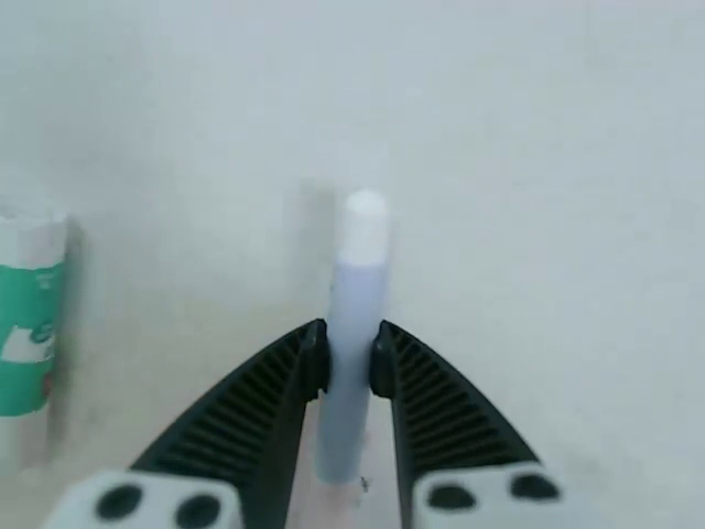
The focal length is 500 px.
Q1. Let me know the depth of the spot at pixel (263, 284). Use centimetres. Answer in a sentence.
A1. The spot at pixel (263, 284) sits 16.2 cm from the camera.

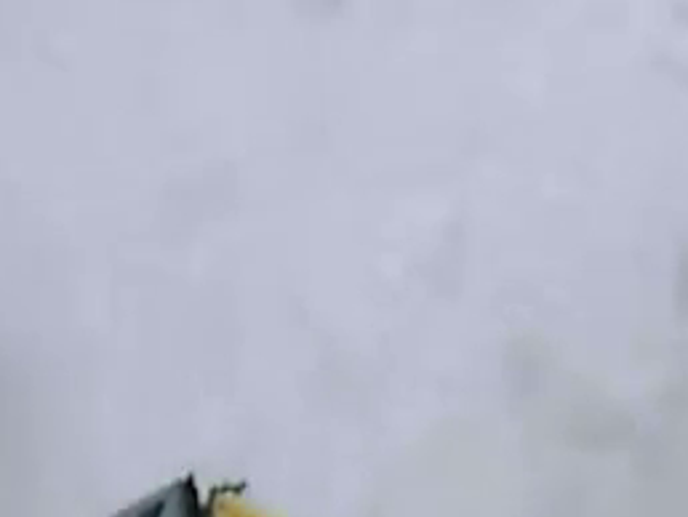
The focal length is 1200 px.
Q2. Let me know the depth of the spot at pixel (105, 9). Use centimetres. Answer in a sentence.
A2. The spot at pixel (105, 9) sits 19.5 cm from the camera.

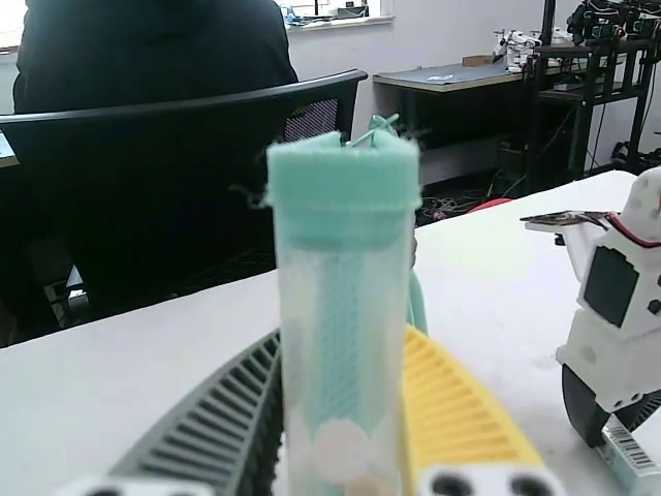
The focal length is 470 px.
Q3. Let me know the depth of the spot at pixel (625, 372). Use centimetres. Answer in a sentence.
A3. The spot at pixel (625, 372) sits 23.1 cm from the camera.

